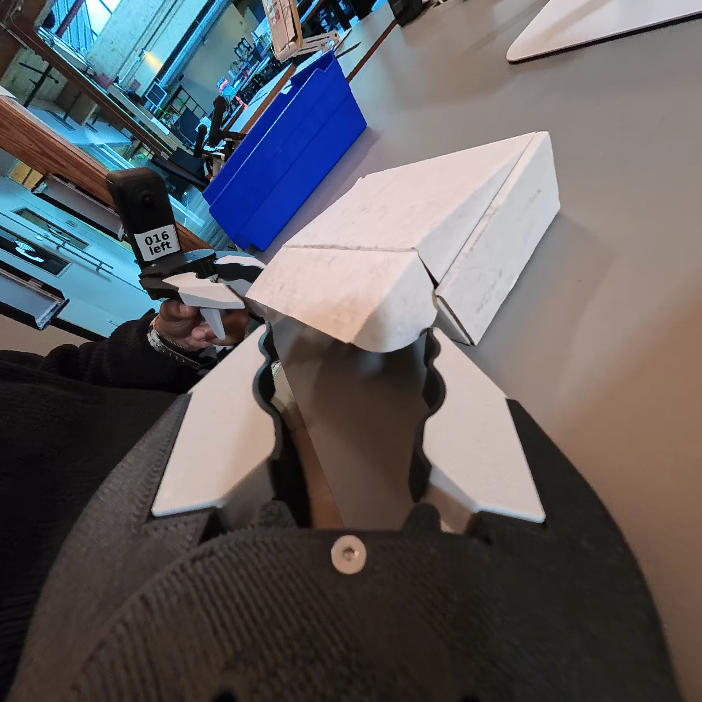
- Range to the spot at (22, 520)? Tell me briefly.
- Seen from the camera, the spot at (22, 520) lies at a depth of 0.204 m.
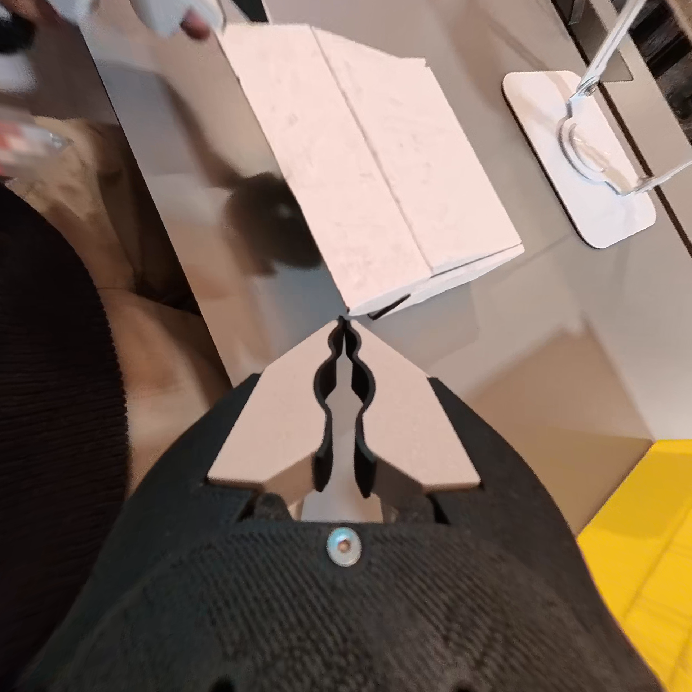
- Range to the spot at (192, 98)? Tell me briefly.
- Seen from the camera, the spot at (192, 98) lies at a depth of 0.203 m.
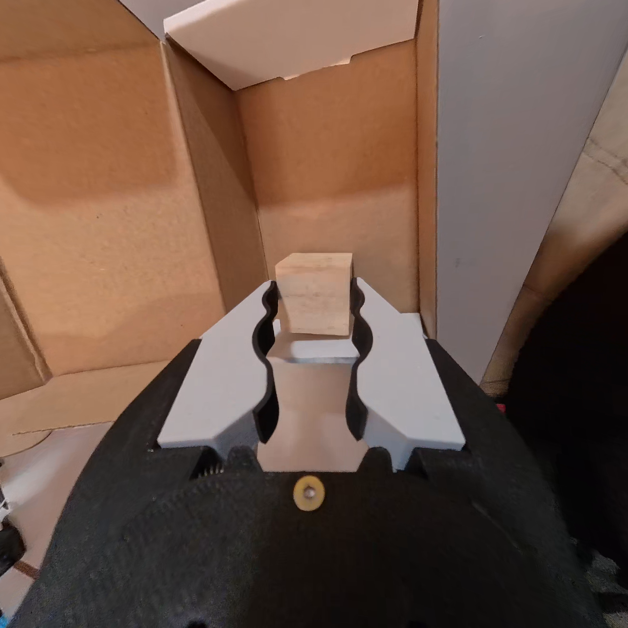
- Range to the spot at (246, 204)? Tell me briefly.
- Seen from the camera, the spot at (246, 204) lies at a depth of 0.165 m.
